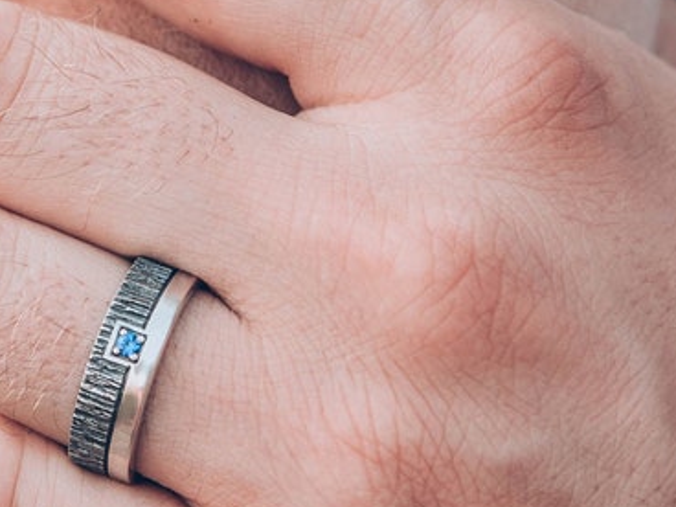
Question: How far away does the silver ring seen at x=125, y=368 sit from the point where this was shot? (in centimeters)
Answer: 23.2 centimeters.

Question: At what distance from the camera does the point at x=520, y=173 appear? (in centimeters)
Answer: 24.0 centimeters.

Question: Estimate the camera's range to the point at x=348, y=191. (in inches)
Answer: 9.2 inches.

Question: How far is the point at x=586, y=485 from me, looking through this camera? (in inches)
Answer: 9.4 inches.

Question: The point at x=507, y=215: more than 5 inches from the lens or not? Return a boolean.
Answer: True

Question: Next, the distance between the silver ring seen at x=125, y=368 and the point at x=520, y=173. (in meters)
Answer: 0.045 meters.

